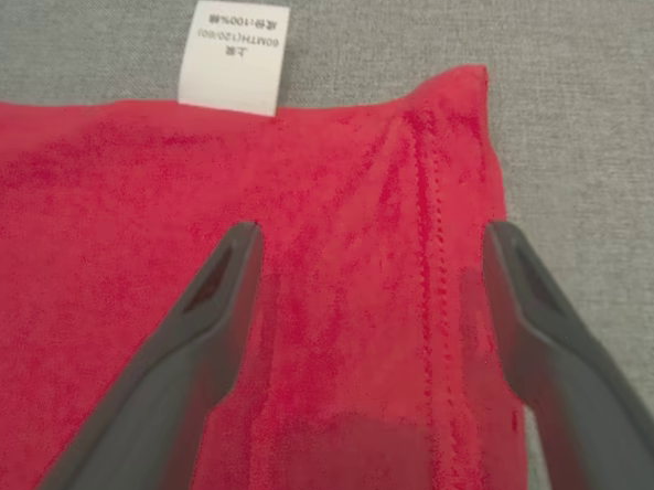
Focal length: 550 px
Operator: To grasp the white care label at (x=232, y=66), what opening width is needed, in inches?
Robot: I'd say 1.0 in.
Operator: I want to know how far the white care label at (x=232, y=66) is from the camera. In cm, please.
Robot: Estimated at 14.1 cm.
